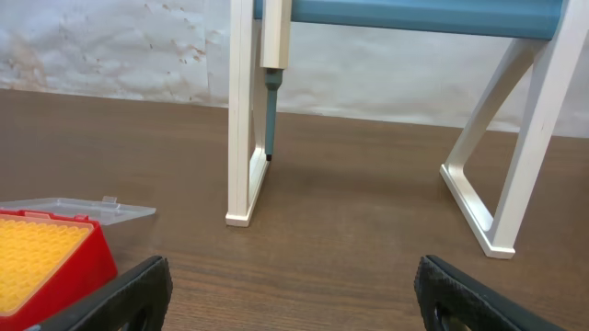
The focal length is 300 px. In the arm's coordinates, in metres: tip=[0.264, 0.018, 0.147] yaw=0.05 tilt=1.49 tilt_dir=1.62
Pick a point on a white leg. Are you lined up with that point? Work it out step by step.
White leg: pixel (495, 230)
Where the gripper would land if lowered vertically: below the picture
Gap right in the picture: about 0.210 m
Gap up in the picture: about 0.158 m
Picture right, in the arm's axes = (cos(yaw), sin(yaw)) = (cos(0.05), sin(0.05)) = (0.999, 0.050)
Picture up, in the arm's axes = (-sin(yaw), cos(yaw)) = (-0.050, 0.999)
Move = gap right * picture right + gap up * picture up = 0.210 * (0.999, 0.050) + 0.158 * (-0.050, 0.999) = (0.202, 0.168) m
Goal = tip + move = (0.264, 0.018) + (0.202, 0.168) = (0.466, 0.186) m
Distance to move = sqrt(0.202^2 + 0.168^2) = 0.263 m
Lined up (within 0.02 m)? 0.263 >= 0.02, so no
